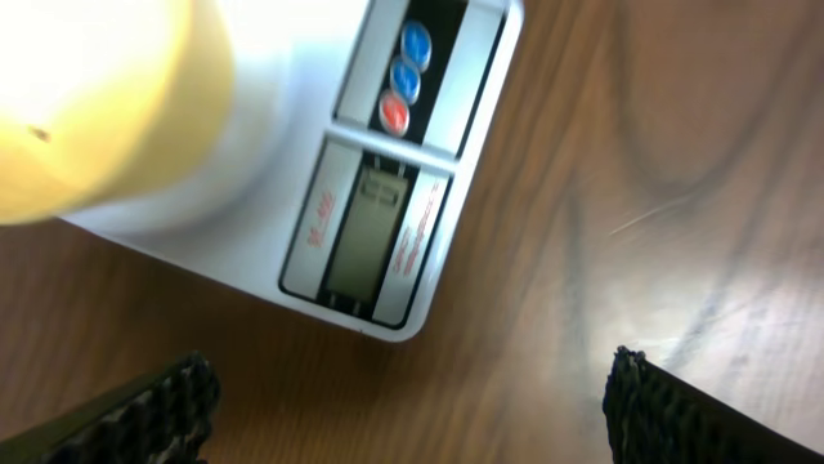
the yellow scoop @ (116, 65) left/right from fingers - 12.1 cm left
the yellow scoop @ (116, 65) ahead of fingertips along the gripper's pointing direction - 11.0 cm
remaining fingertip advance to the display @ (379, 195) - 9.1 cm
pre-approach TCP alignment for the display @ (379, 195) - 1.4 cm left, 1.0 cm up
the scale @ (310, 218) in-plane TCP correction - 4.2 cm left, 0.1 cm up
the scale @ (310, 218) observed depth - 17.3 cm
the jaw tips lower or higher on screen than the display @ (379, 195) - lower
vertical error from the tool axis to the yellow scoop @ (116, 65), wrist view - 5.9 cm up
